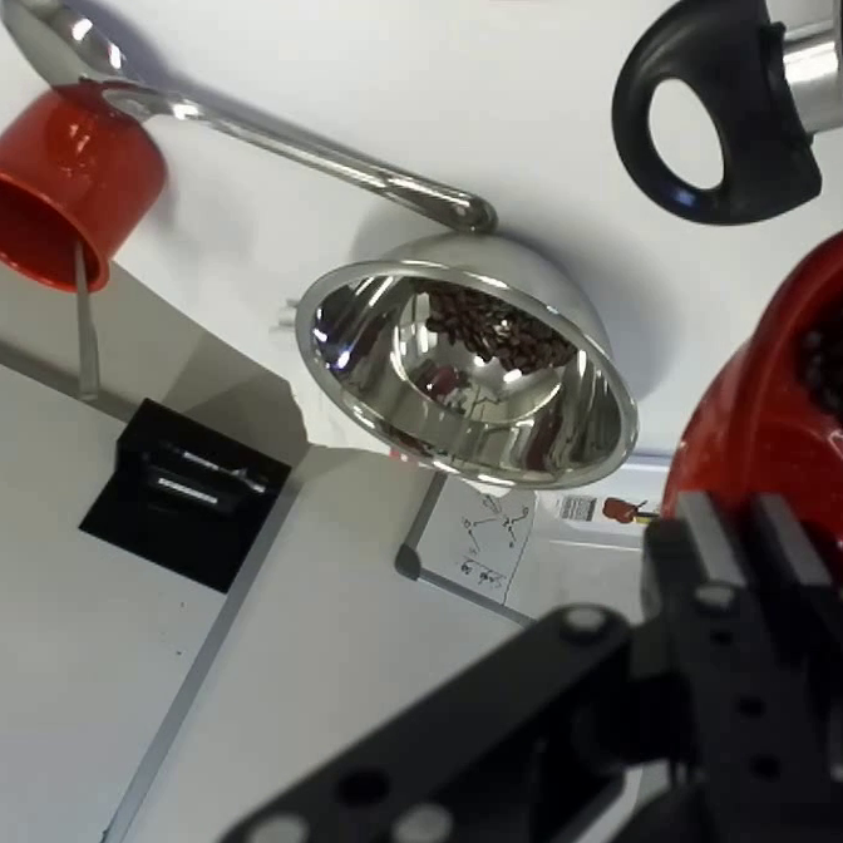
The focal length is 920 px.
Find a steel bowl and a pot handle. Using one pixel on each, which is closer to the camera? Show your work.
Steel bowl: at (512, 428), depth ≈ 57.2 cm
Pot handle: at (713, 45), depth ≈ 27.3 cm
Comparison: 27.3 < 57.2
Answer: pot handle
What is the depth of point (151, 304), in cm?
117.4
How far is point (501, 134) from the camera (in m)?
0.460
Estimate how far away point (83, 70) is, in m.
0.485
